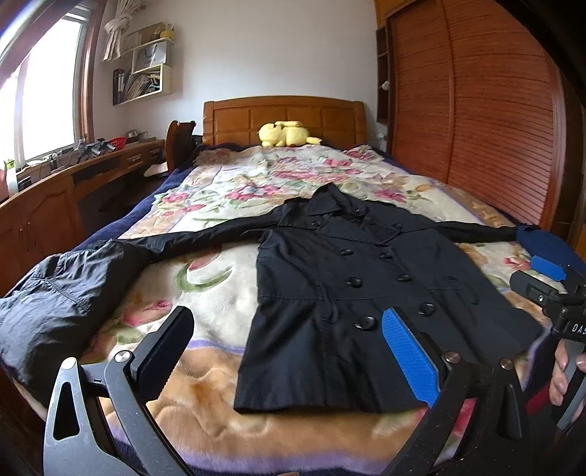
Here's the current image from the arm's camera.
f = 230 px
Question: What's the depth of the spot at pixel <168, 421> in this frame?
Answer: 0.150 meters

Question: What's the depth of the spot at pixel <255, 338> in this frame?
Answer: 0.269 meters

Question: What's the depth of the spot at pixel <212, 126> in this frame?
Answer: 1.755 meters

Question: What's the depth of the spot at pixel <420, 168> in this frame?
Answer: 1.327 meters

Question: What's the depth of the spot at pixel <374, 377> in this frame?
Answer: 0.208 meters

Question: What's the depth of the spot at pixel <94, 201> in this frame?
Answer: 1.026 meters

